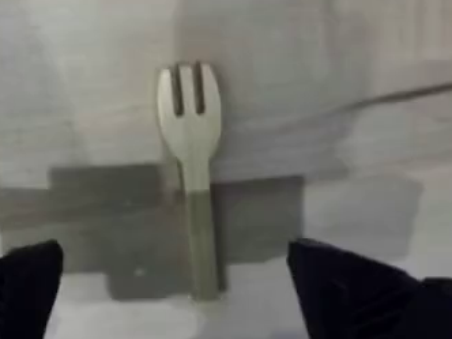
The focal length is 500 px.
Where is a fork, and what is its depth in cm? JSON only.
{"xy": [194, 159], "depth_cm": 21.0}
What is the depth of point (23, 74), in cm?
19.7
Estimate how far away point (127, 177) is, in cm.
21.7
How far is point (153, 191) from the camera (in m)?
0.22
